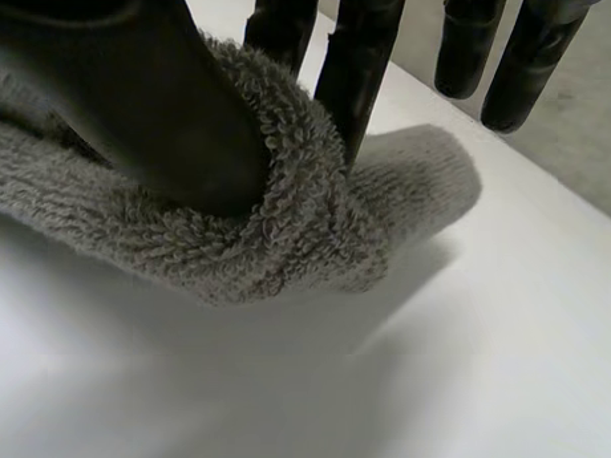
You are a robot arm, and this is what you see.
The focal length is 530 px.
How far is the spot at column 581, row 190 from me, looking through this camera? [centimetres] Close to 60.2 centimetres.
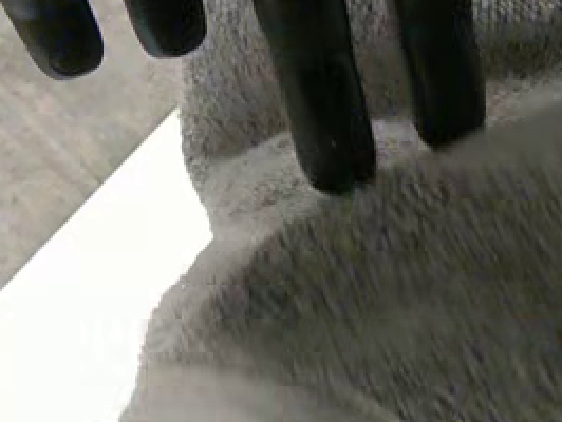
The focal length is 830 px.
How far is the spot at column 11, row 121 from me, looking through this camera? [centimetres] Close to 66.1 centimetres.
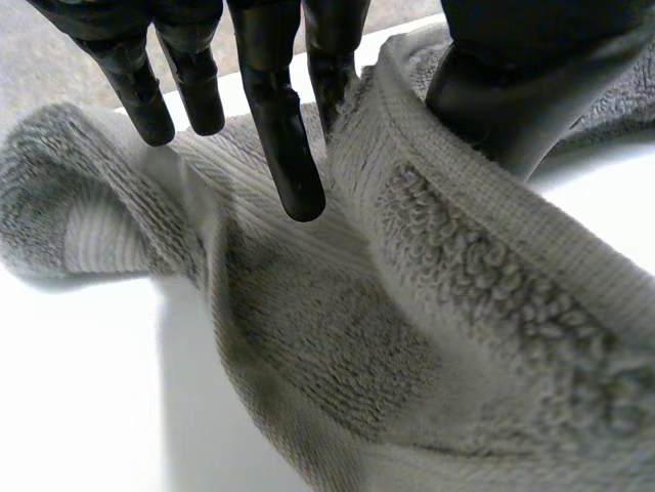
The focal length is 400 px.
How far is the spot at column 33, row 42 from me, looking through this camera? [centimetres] Close to 54.0 centimetres.
